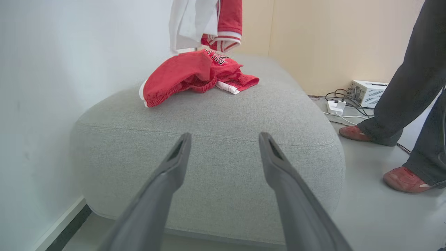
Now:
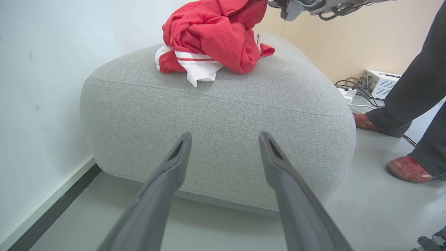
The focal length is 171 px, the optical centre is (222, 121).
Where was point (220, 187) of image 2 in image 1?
[214, 225]
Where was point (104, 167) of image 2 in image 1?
[95, 209]
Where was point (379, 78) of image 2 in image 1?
[367, 88]
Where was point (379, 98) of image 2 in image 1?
[369, 107]
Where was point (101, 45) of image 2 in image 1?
[90, 84]
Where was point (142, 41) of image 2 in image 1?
[131, 74]
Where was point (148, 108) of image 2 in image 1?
[136, 151]
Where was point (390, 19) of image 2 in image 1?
[369, 31]
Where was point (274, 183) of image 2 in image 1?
on the gripper
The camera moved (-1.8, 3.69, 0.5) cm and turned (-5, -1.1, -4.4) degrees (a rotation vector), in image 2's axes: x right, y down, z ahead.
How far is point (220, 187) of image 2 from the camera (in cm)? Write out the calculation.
Match in image 1: (214, 225)
Lens distortion: small
Without the rotation = (214, 225) rotated by (5, 1.1, 4.4) degrees = (211, 205)
Parallax in y = 205 - 187 = 18 px
Pixels from centre = 205 - 121 = 84 px
Depth = (focal length · move down - pixels from centre · move ahead) / parallax = (171 · 3.69 - 84 · 0.5) / 18 = (630.99 - 42) / 18 = 588.99 / 18 = 32.7 cm
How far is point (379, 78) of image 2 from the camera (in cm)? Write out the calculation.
Match in image 1: (367, 88)
Lens distortion: too large to triangulate
Estimated depth ≈ 110.6 cm
